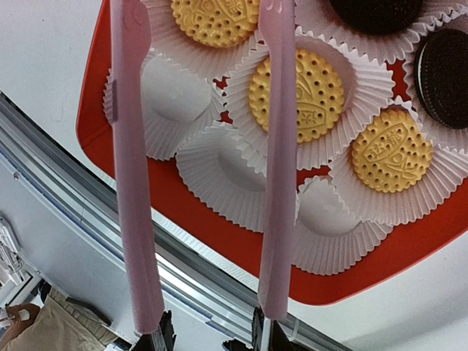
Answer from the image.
To find the golden cookie at 392,153 in a copy of this photo flipped top-to-bottom, should you look on the left or right? -> right
Suppose this picture is shown in an ordinary, unmirrored preview. Does the golden cookie at 392,153 appear on the right or left side of the white paper cup at 316,15? -> right
A graduated filter darkens the photo progressively toward its top edge. Which of the white paper cup at 316,15 or the golden cookie at 392,153 gets darkened more? -> the white paper cup
Relative to the white paper cup at 316,15, is steering to the right a move away from or toward it? -> toward
